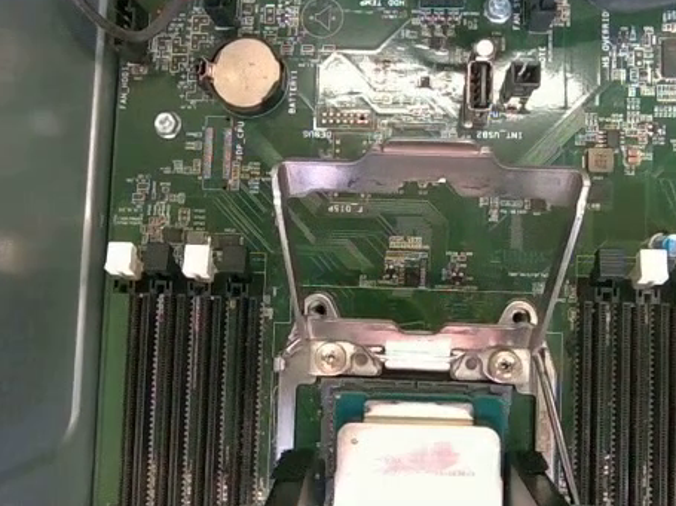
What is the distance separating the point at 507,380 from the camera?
0.154m

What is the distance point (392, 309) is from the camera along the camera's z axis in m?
0.164

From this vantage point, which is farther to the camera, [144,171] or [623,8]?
[144,171]

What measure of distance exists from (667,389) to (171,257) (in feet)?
0.443

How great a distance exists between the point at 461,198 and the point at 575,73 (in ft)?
0.158

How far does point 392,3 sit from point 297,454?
0.418ft

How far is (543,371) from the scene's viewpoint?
0.506 ft

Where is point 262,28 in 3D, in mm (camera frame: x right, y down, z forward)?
(-22, -66, 173)

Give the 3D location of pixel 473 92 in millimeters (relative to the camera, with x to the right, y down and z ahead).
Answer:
(37, -43, 157)

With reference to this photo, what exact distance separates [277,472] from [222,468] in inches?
1.24

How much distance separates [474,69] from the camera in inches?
6.10

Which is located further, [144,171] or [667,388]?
[144,171]

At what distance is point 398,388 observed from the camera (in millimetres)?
157

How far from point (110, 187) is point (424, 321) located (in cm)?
9.9

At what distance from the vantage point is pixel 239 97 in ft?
0.545

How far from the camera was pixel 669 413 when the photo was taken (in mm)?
150

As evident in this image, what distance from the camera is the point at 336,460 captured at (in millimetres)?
156

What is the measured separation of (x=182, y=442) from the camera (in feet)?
0.546

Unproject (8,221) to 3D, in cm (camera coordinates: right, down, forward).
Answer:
(-7.4, -0.7, 13.7)

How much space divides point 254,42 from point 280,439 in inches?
4.38
